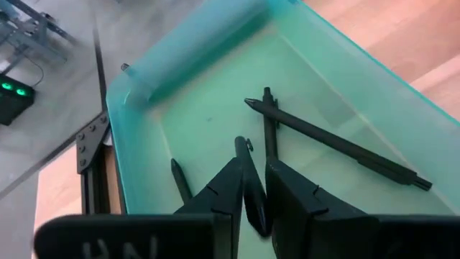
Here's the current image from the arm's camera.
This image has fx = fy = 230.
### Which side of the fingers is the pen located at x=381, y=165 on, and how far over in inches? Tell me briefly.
Maybe 3.6 inches right.

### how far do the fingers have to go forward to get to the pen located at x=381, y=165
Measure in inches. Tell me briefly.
The pen located at x=381, y=165: 1.7 inches.

